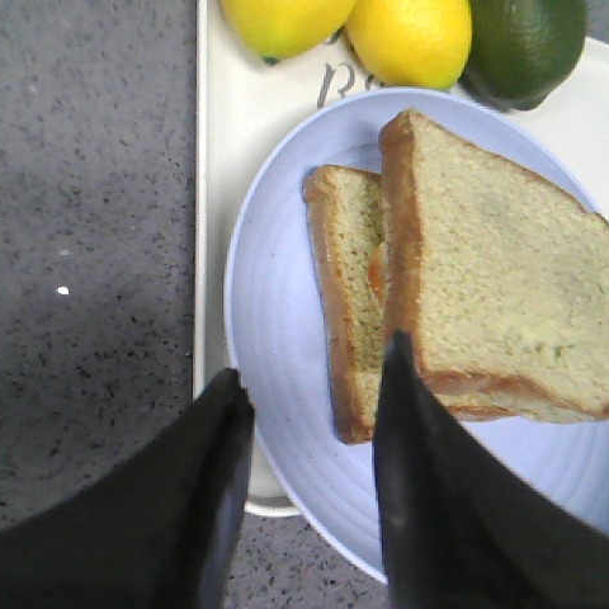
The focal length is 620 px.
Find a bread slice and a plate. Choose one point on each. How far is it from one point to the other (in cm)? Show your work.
Bread slice: at (343, 196), depth ≈ 26.4 cm
Plate: at (590, 468), depth ≈ 29.4 cm
Offset across the image ≈ 17.1 cm
Depth offset = 29.4 - 26.4 = 3.0 cm
Total distance = √(offset across the image² + depth offset²) = √(17.1² + 3.0²) = 17.4 cm
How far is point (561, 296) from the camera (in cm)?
25.6
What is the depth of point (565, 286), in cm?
26.0
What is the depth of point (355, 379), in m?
0.24
